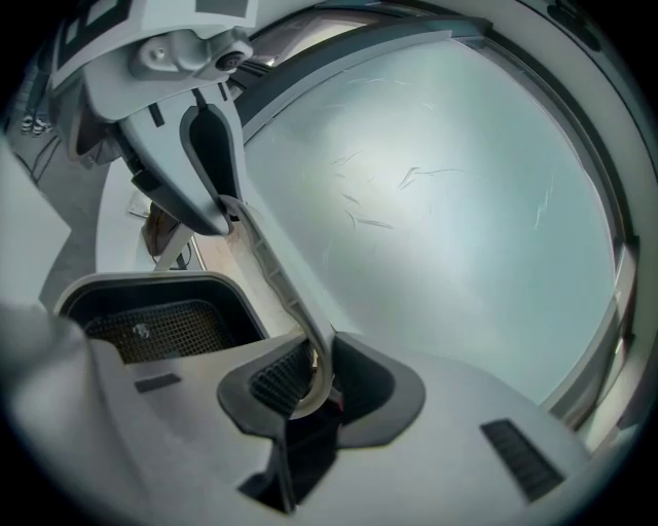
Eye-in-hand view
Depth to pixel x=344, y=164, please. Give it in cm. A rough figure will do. 35 centimeters.
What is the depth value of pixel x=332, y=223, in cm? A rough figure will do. 37 centimeters.
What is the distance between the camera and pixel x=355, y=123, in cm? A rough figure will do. 35 centimeters.
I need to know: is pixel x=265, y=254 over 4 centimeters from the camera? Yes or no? Yes.
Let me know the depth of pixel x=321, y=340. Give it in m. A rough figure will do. 0.10 meters.
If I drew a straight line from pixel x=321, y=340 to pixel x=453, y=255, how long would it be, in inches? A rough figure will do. 14 inches.
